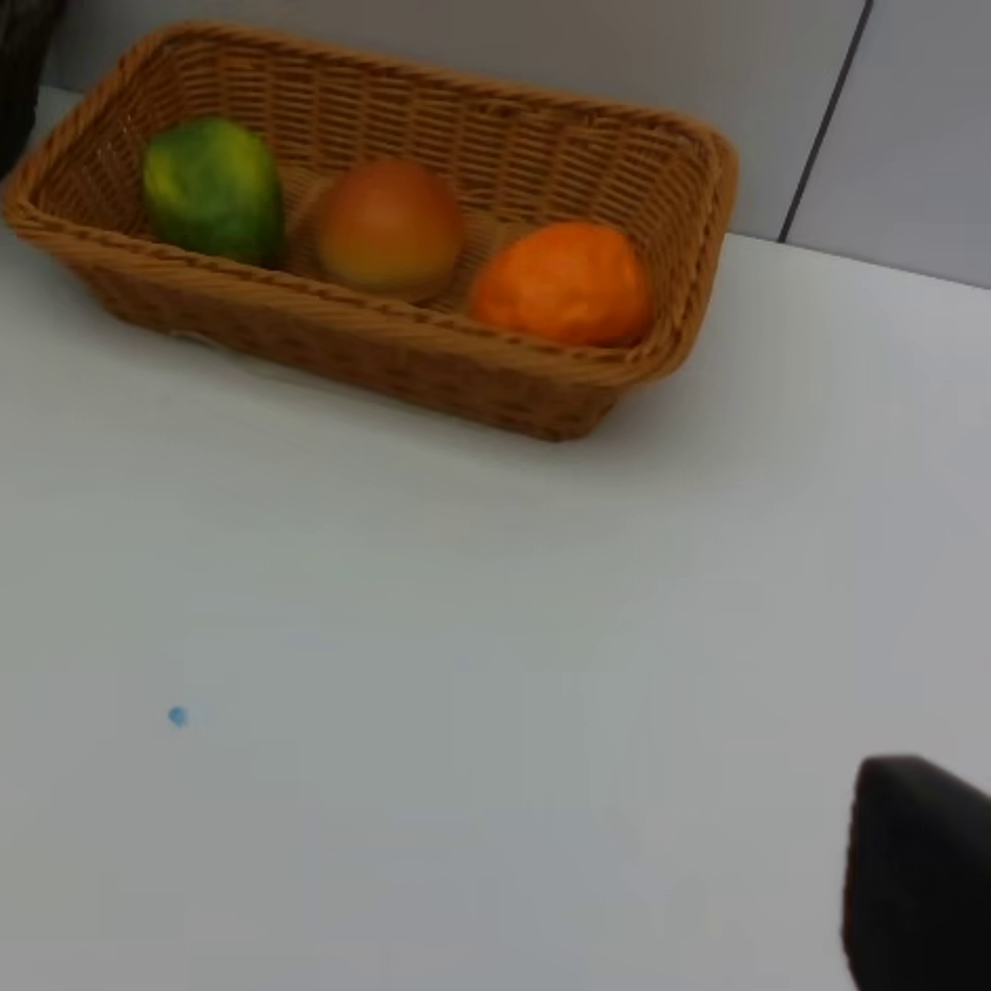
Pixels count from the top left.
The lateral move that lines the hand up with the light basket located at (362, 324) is 0.023 meters right.
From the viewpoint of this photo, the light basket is 0.491 meters away.
